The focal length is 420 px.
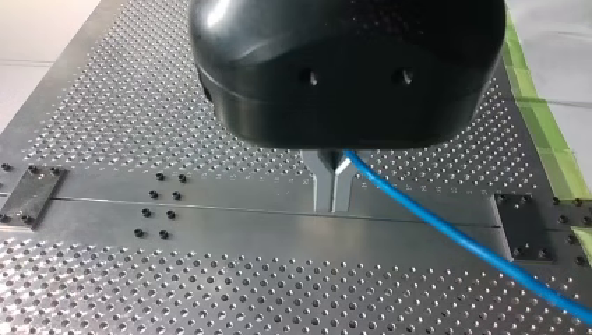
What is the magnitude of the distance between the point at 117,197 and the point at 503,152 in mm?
539

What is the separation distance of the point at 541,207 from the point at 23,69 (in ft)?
2.767

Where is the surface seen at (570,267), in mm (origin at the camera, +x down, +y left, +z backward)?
(102, -317, -500)

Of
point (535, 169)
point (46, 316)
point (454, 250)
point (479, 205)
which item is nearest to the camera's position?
point (46, 316)

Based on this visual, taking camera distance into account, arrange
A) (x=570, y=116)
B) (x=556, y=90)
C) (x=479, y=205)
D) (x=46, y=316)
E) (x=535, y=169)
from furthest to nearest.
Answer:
(x=556, y=90), (x=570, y=116), (x=535, y=169), (x=479, y=205), (x=46, y=316)

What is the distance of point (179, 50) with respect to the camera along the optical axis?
77.1 cm

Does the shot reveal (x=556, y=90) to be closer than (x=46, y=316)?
No

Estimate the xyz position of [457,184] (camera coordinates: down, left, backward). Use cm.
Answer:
(0.6, -21.3, -57.9)

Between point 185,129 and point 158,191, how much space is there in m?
0.123

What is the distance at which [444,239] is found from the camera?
521 millimetres

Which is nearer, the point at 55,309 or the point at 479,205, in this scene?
the point at 55,309

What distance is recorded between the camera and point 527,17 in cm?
88.3

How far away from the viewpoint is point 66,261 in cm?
49.1

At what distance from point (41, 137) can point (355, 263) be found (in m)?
0.486

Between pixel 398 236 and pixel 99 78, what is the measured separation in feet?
1.805

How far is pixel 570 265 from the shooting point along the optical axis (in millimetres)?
500

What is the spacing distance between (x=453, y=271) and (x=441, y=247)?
0.106 ft

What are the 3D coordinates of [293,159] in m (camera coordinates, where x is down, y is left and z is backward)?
(-0.030, 0.010, -0.603)

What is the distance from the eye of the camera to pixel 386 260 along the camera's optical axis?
1.640 ft

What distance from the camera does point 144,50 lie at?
769 millimetres

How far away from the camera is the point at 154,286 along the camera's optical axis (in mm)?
473

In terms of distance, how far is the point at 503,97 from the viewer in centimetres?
70.3

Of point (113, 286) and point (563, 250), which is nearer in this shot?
point (113, 286)
